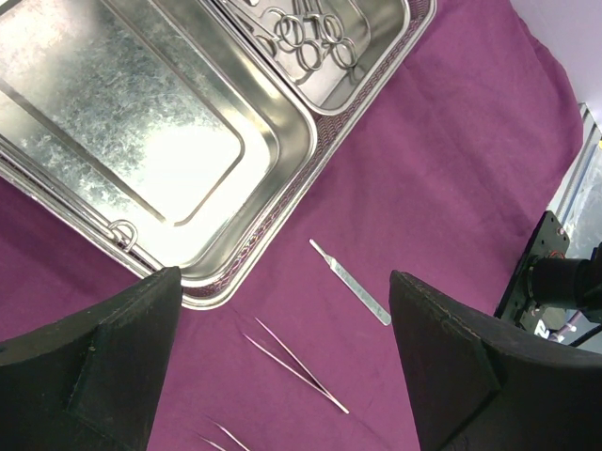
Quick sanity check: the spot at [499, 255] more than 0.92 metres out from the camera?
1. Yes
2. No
2.
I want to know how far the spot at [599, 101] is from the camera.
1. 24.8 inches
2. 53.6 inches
1.
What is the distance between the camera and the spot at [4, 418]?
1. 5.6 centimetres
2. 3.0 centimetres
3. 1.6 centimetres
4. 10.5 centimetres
1.
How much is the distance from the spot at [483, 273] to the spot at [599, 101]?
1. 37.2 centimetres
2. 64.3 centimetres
1.
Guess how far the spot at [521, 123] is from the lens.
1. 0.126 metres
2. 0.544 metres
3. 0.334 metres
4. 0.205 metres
2.
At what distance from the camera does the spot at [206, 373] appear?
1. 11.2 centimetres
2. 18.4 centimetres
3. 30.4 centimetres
3.
